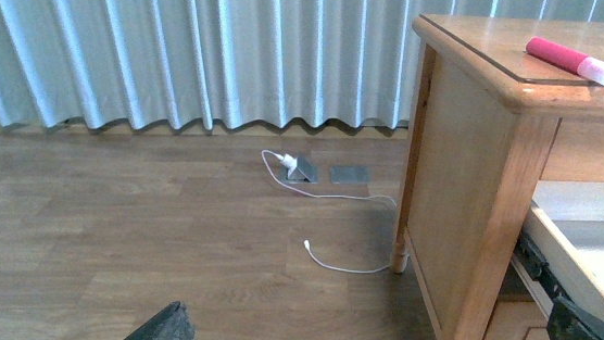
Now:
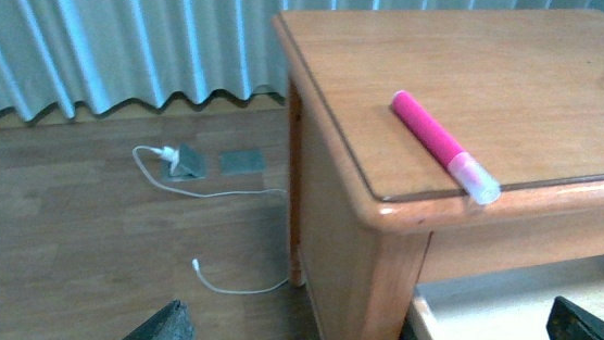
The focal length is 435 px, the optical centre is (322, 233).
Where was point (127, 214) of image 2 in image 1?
[250, 202]
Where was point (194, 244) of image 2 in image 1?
[306, 230]
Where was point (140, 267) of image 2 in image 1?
[259, 241]
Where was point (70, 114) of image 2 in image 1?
[209, 126]
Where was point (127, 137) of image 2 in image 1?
[253, 148]
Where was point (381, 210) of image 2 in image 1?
[524, 89]
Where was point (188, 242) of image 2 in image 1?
[300, 228]
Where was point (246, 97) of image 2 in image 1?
[356, 125]
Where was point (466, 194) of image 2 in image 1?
[592, 84]
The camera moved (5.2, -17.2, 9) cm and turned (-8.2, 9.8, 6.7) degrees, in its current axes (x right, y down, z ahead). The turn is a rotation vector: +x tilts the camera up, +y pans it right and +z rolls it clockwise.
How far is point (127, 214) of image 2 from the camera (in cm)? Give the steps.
Match in image 1: (250, 202)
Lens distortion: small
Without the rotation = (250, 202) rotated by (8.2, -9.8, -6.7) degrees = (161, 149)
Shift in y = 149 - 214 = -65 px
Pixels from centre = 149 - 233 = -84 px
Depth = (focal length * move down - pixels from centre * move ahead) / shift = (435 * (-17.2) - (-84) * 9) / (-65) = (-7482 - (-756)) / (-65) = -6726 / (-65) = 103.5 cm
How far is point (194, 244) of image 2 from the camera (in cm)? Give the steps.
Match in image 1: (306, 230)
Lens distortion: small
Without the rotation = (306, 230) rotated by (8.2, -9.8, -6.7) degrees = (226, 173)
Shift in y = 173 - 244 = -71 px
Pixels from centre = 173 - 233 = -60 px
Depth = (focal length * move down - pixels from centre * move ahead) / shift = (435 * (-17.2) - (-60) * 9) / (-71) = (-7482 - (-540)) / (-71) = -6942 / (-71) = 97.8 cm
